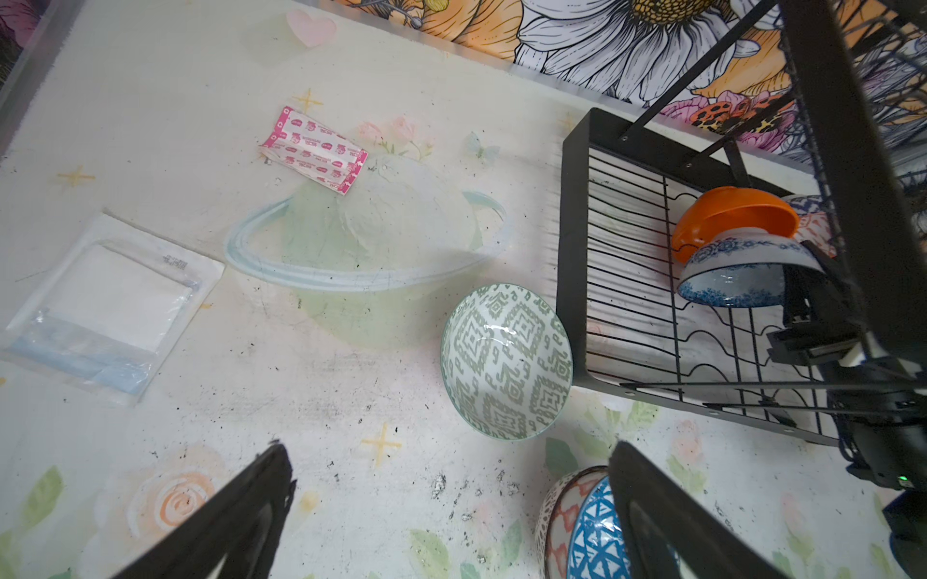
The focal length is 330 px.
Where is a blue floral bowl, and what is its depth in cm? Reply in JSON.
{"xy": [732, 266], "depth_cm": 31.2}
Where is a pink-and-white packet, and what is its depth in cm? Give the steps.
Position in the image: (304, 145)
Endpoints: (301, 173), (327, 127)
Size in the image = sqrt((327 - 301)**2 + (173 - 127)**2) = 53 px
Actual size ~ 5.4 cm
Depth = focal length * actual size / size in the image = 330 * 5.4 / 53 = 33.6 cm
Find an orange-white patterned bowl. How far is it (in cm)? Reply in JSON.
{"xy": [571, 489], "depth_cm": 24.4}
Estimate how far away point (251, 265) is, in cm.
28.2
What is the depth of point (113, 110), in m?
0.28
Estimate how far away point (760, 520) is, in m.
0.36
